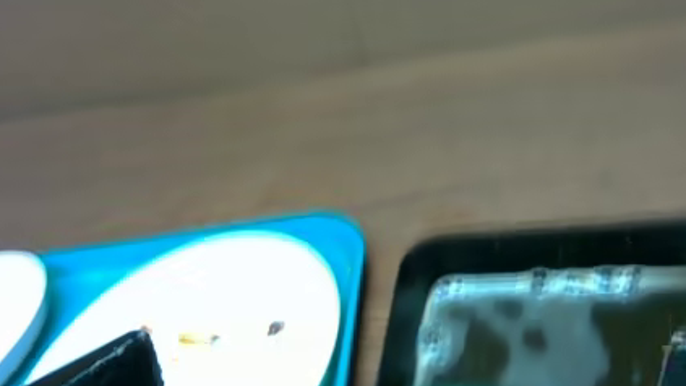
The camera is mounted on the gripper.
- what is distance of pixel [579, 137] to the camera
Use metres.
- Roughly 0.404 metres.
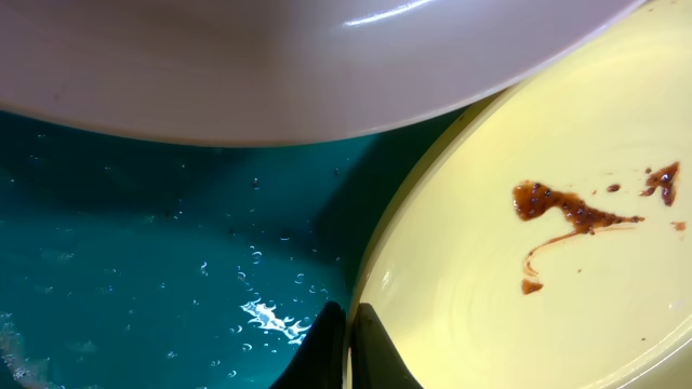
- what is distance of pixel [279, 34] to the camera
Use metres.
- Roughly 0.067 metres.
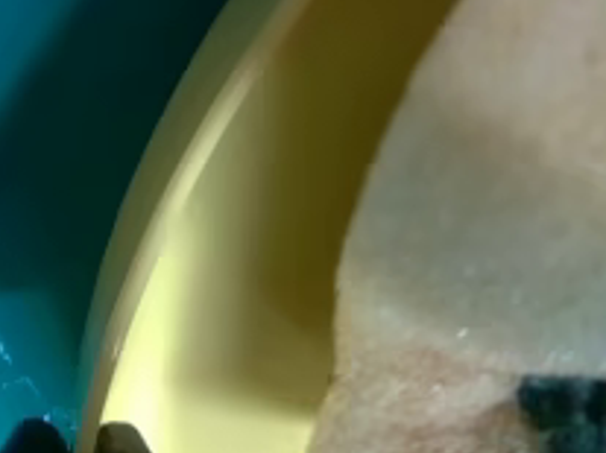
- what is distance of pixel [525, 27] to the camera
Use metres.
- Roughly 0.105 metres.
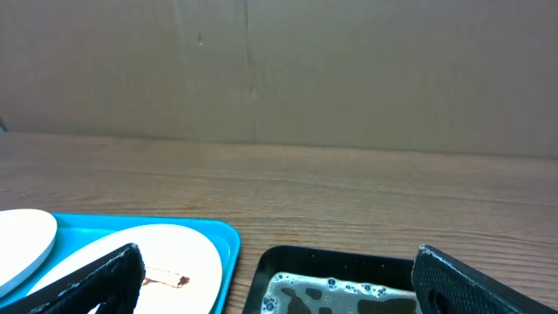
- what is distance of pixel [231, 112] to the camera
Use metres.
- Roughly 0.633 metres.
